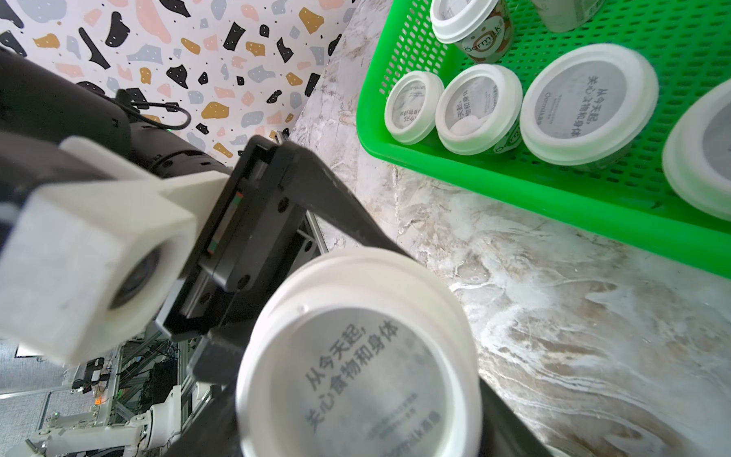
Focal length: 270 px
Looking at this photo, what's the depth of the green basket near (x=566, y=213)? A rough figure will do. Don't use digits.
sixteen centimetres

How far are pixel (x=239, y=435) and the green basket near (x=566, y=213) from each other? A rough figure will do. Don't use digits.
nineteen centimetres

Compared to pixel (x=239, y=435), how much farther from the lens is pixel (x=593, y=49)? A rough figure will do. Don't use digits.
ten centimetres

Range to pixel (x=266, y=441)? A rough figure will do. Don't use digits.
seven centimetres

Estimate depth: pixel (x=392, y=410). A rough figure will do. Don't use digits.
eight centimetres

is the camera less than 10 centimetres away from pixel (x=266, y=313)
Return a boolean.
true

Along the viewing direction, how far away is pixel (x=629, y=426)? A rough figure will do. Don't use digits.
twenty centimetres

